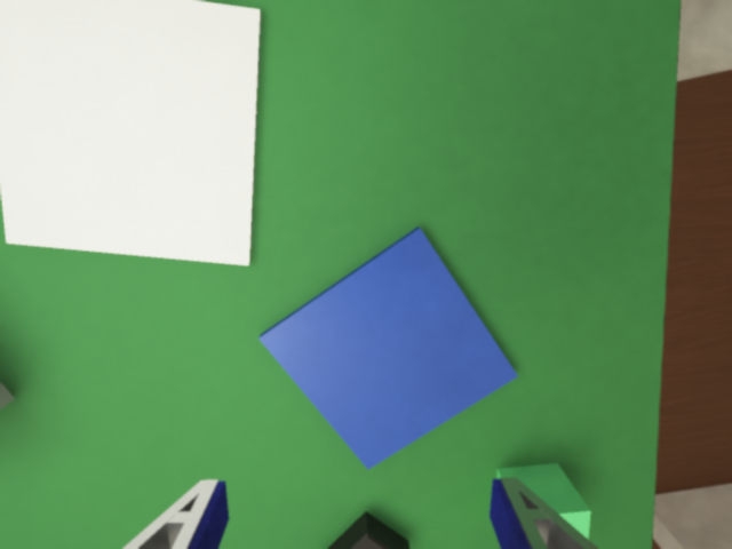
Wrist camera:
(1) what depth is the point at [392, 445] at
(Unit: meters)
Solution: About 0.232 meters
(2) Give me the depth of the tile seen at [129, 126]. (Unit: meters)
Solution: About 0.187 meters
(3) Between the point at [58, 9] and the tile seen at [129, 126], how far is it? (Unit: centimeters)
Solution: About 4.9 centimeters
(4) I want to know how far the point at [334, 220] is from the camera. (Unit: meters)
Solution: About 0.205 meters
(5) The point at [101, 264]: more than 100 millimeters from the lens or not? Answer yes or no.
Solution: Yes
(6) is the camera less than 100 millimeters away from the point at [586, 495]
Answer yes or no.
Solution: No
